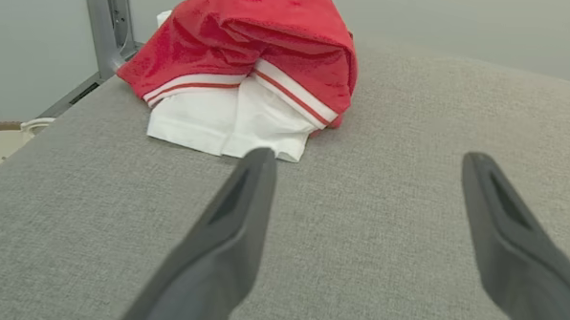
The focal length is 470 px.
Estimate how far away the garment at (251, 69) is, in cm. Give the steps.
True size ≈ 15.8 cm
Edges: (171, 140), (331, 1)
Size in the image = √((331 - 171)² + (140 - 1)²) = 212 px
Distance from the camera = focal length · true size / size in the image = 470 · 15.8 / 212 = 35.0 cm
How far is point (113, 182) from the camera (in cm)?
30.5
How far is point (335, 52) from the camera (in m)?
0.334
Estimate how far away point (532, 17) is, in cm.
85.2
